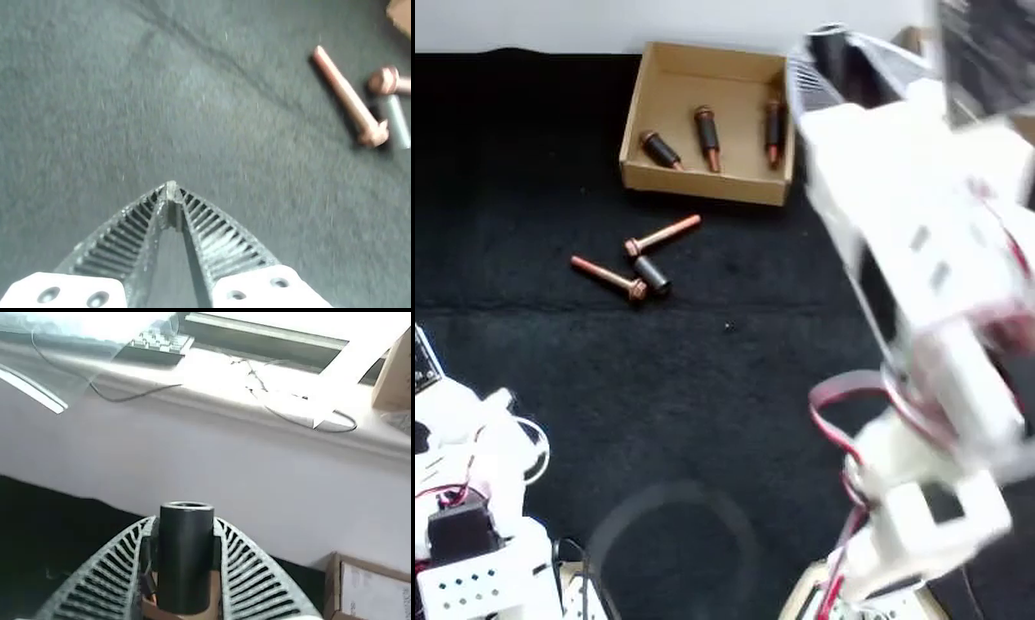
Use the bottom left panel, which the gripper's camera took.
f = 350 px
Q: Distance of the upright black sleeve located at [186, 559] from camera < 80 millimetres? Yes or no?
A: No
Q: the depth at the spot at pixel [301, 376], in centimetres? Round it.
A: It's about 51 centimetres away.
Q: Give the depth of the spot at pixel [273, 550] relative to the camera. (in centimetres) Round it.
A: About 59 centimetres from the camera.
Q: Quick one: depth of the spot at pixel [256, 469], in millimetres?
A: 519 millimetres.
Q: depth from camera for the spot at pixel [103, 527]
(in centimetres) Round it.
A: 61 centimetres.
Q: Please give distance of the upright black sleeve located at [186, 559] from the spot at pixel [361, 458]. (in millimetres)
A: Estimated: 395 millimetres.
